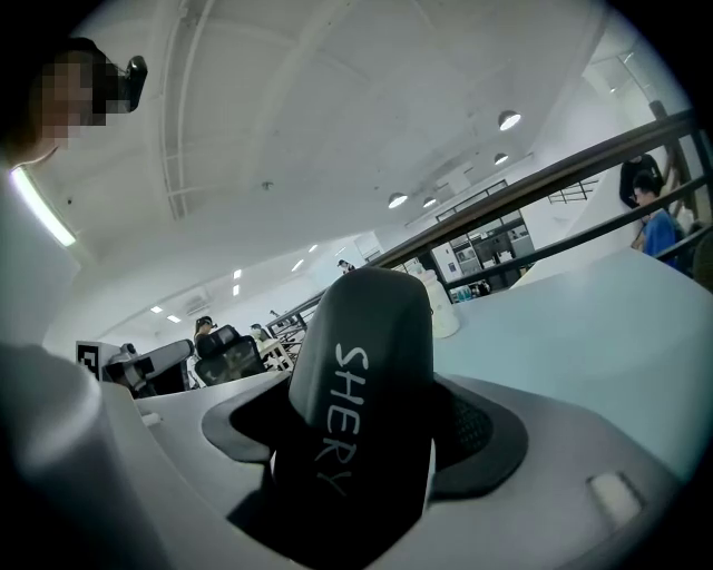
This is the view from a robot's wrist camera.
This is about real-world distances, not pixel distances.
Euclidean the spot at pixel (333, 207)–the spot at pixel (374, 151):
178.0 cm.
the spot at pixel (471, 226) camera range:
48.2 cm.
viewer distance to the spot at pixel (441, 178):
510.1 cm.
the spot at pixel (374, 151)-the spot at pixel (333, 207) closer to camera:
The spot at pixel (374, 151).
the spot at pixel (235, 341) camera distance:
119.6 cm.
